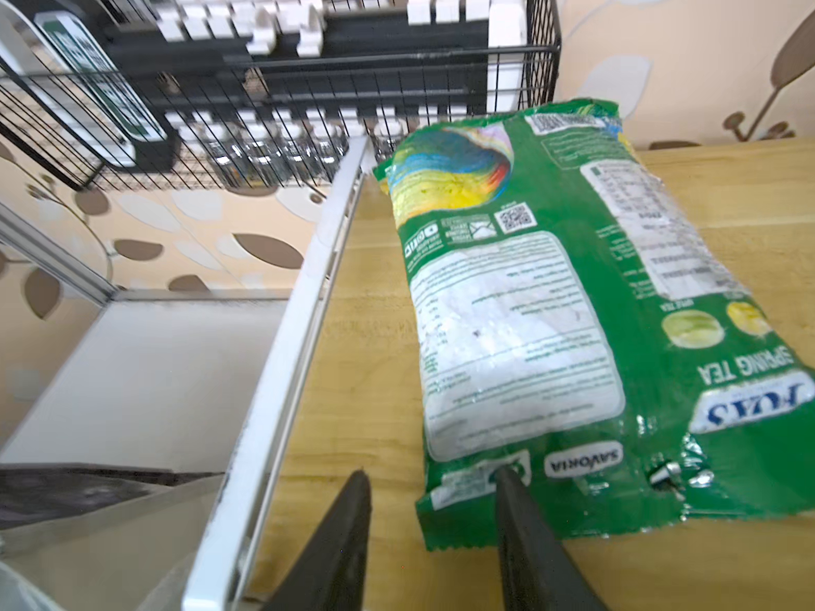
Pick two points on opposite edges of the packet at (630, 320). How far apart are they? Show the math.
Actual size ≈ 16.4 cm
Endpoints: (604, 101), (656, 526)
Size in the image = √((656 − 604)² + (526 − 101)²) = 428 px
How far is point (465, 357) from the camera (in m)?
0.10
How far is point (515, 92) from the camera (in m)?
0.19
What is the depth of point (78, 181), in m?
0.28
